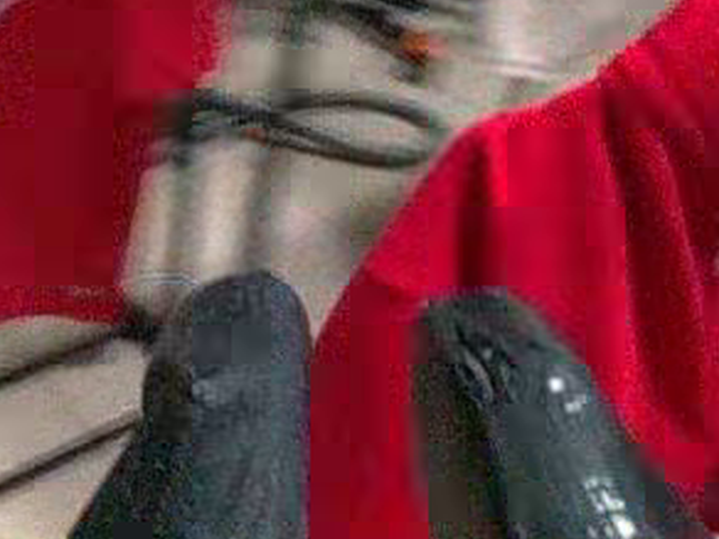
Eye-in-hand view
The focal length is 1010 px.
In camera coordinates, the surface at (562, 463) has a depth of 7 centimetres.
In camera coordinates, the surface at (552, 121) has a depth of 36 centimetres.
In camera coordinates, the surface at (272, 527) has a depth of 6 centimetres.
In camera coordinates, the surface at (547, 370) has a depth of 8 centimetres.
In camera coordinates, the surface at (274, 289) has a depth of 10 centimetres.
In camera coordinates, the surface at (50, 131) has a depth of 89 centimetres.
